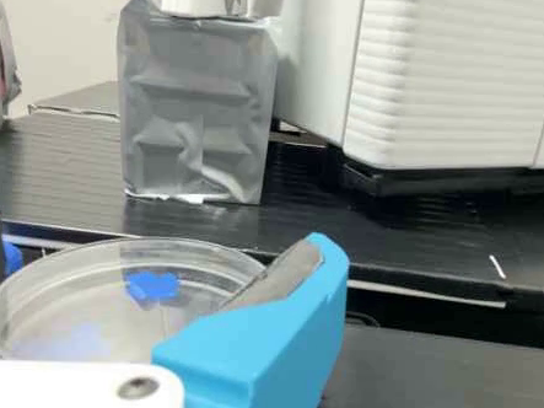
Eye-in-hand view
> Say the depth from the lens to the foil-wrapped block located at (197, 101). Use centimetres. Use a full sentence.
The distance from the camera to the foil-wrapped block located at (197, 101) is 33.0 cm.
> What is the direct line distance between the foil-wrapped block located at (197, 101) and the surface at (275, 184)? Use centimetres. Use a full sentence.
The segment joining the foil-wrapped block located at (197, 101) and the surface at (275, 184) has a length of 9.3 cm.
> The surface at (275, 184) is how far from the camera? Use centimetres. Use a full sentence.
The estimated depth of the surface at (275, 184) from the camera is 39.3 cm.
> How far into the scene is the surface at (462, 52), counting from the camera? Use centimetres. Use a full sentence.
Seen from the camera, the surface at (462, 52) lies at a depth of 29.6 cm.
